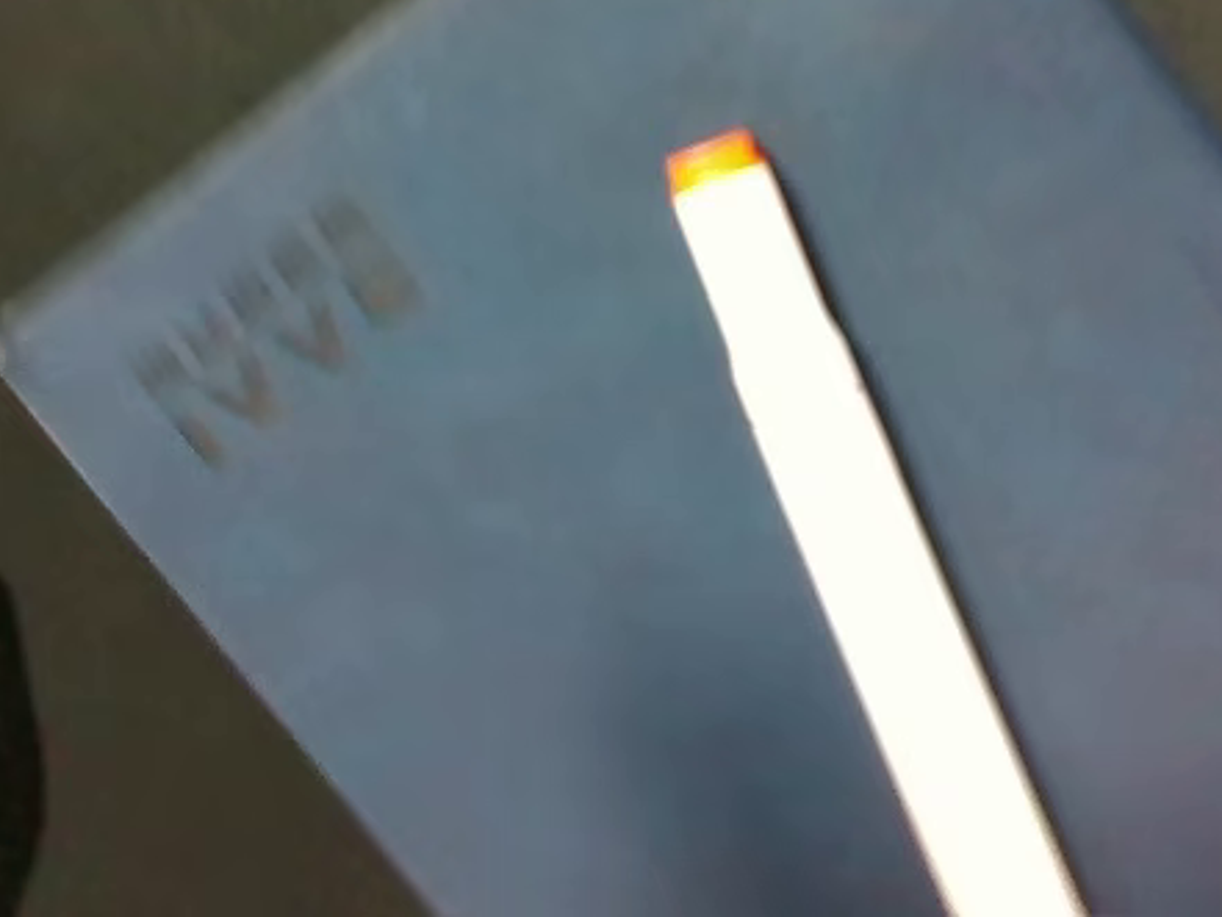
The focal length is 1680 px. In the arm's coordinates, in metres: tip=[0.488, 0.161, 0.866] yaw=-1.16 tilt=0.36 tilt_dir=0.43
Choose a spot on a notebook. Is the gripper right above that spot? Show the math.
Notebook: pixel (386, 375)
Spot straight below the gripper: (693, 440)
Gap right in the picture ≈ -0.043 m
Gap up in the picture ≈ 0.009 m
Picture right, in the arm's axes = (cos(yaw), sin(yaw)) = (cos(-1.16), sin(-1.16)) = (0.399, -0.917)
Picture up, in the arm's axes = (-sin(yaw), cos(yaw)) = (0.917, 0.399)
Move = gap right × picture right + gap up × picture up = -0.043 × (0.399, -0.917) + 0.009 × (0.917, 0.399) = (-0.009, 0.043) m
Target = tip + move = (0.488, 0.161) + (-0.009, 0.043) = (0.479, 0.204) m
Length of the move = √((-0.009)² + 0.043²) = 0.044 m
Lined up (within 0.02 m)? 0.044 ≥ 0.02, so no
